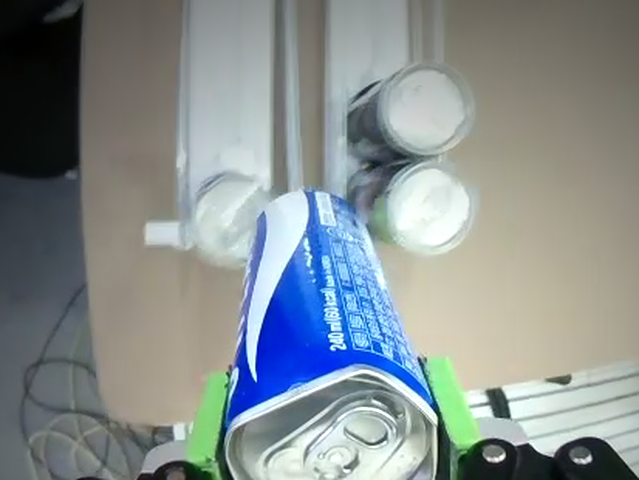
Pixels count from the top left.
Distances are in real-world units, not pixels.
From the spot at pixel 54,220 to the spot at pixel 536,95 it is 116.7 cm.
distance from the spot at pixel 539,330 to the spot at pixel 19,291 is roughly 123.3 cm
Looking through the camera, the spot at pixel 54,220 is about 127.8 cm away.
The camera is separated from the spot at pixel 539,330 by 51.2 cm.
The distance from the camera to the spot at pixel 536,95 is 48.6 cm.
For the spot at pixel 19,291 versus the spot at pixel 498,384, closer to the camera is the spot at pixel 498,384.
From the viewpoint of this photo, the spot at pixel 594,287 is 51.7 cm away.
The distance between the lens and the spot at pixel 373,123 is 33.6 cm.
